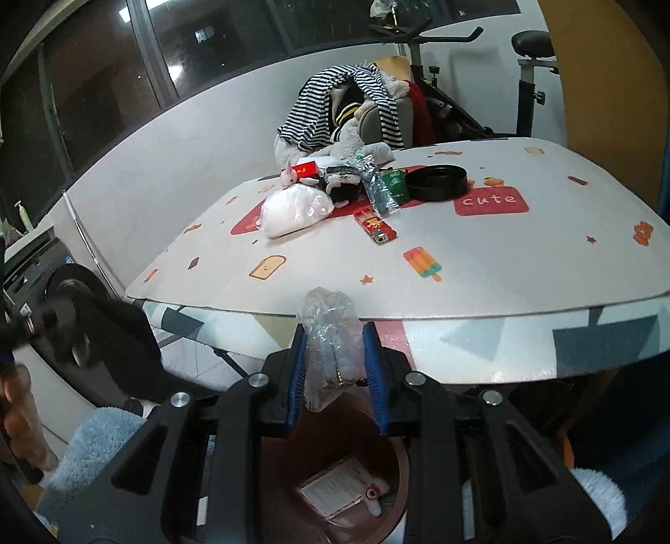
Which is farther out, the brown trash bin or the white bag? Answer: The white bag.
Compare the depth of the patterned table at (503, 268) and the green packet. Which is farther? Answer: The green packet.
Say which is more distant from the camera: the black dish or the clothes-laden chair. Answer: The clothes-laden chair.
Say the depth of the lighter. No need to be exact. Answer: 11 inches.
